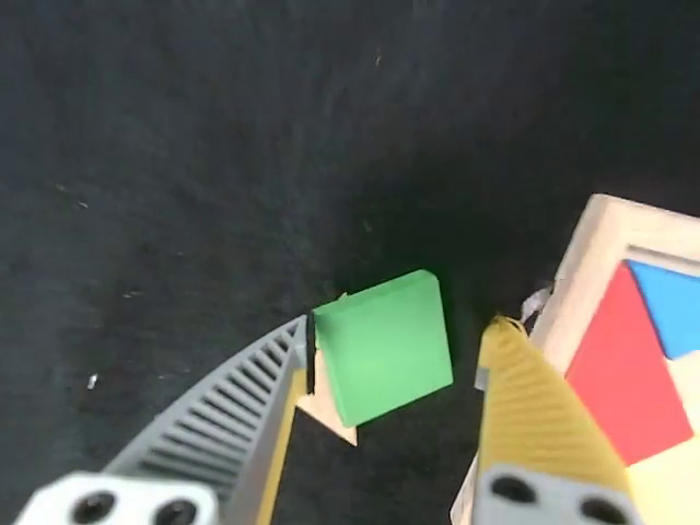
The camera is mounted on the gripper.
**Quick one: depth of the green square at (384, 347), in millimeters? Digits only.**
130

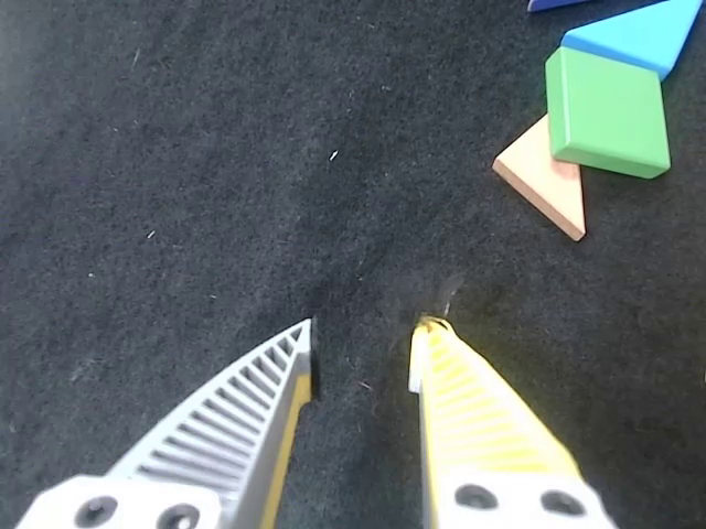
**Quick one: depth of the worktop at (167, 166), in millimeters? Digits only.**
172

